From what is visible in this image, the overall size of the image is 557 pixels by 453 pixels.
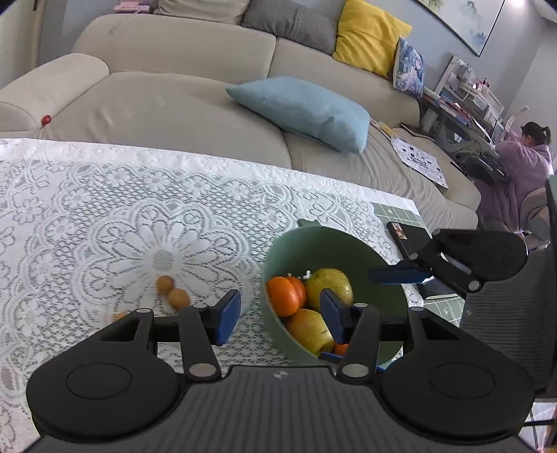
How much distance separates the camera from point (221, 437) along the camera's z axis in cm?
3.9

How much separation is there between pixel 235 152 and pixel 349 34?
3.446 feet

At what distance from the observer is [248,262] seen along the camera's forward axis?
371 mm

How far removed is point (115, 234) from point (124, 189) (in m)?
0.104

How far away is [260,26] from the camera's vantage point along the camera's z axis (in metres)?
0.941

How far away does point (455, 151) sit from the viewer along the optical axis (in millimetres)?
1325

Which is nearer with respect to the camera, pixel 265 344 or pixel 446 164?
pixel 265 344

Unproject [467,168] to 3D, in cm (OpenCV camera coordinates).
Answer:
(123.6, -42.0, 134.2)

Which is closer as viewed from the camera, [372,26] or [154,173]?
[154,173]

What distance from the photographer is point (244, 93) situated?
0.698 m

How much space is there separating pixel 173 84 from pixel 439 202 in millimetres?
1100

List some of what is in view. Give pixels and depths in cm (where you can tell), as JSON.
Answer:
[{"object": "green bowl", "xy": [313, 240], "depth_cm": 35.2}, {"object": "person", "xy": [526, 163]}, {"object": "beige sofa", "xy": [174, 104], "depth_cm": 64.0}, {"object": "light blue cushion", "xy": [306, 111], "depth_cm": 69.8}]

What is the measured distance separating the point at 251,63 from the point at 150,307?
1130mm

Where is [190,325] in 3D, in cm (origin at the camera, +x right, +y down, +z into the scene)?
(-3.2, 3.3, 8.5)

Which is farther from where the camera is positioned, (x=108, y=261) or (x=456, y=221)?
(x=456, y=221)

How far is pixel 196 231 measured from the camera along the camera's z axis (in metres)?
0.379

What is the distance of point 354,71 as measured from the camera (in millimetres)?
1133

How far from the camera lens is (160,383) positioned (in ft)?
0.168
